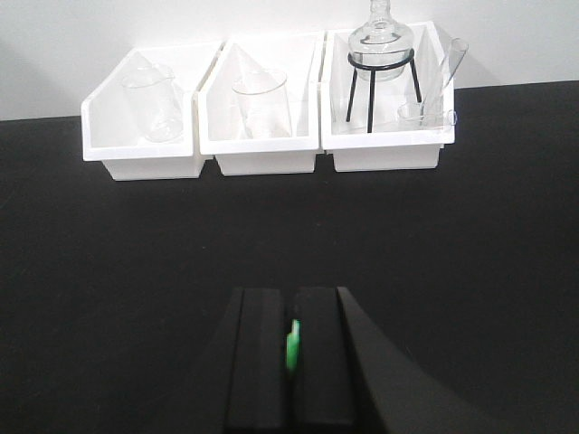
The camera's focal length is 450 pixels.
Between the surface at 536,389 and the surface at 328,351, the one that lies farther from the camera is the surface at 536,389.
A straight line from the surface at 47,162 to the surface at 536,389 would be 70.9 cm long.
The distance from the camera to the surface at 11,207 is 62.9 cm.
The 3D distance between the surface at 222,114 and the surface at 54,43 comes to 36.0 cm.
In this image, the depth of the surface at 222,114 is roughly 59.6 cm.
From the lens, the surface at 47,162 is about 71.0 cm away.
